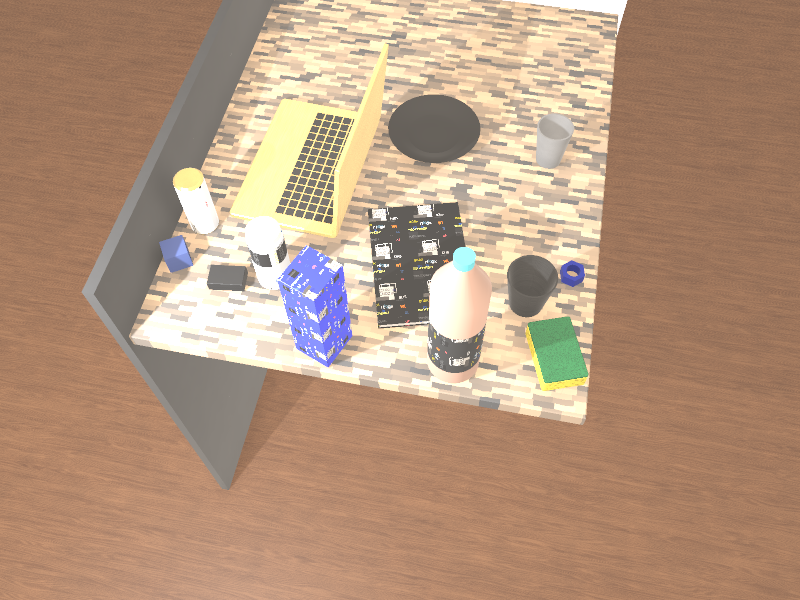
I'd like to know which is nearer the camera: the plate @ (434, 128) or the jar @ (267, 250).
The jar.
Based on this photo, what's the distance between the jar @ (267, 250) and the plate @ (434, 128)?
49cm.
what is distance of the cup @ (530, 282) to the camera
133cm.
